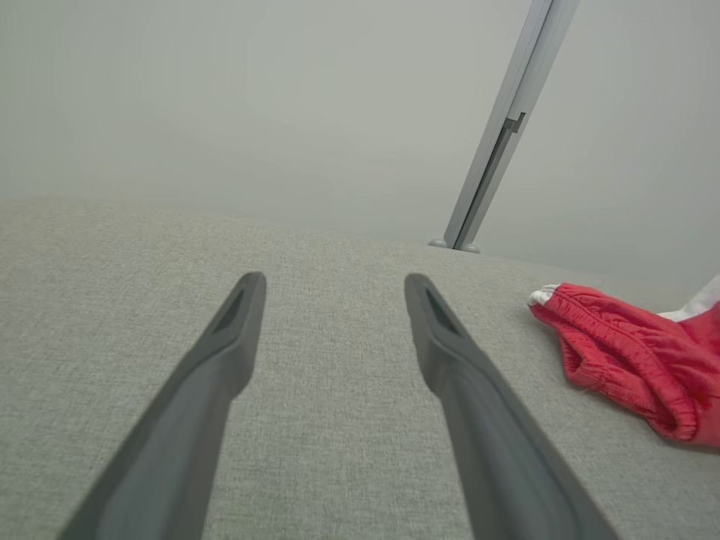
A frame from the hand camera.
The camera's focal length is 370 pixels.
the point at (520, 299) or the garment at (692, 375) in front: the garment at (692, 375)
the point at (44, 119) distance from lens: 23.7 in
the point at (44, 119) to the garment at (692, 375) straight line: 35.9 in
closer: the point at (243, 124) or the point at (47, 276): the point at (47, 276)
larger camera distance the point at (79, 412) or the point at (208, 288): the point at (208, 288)
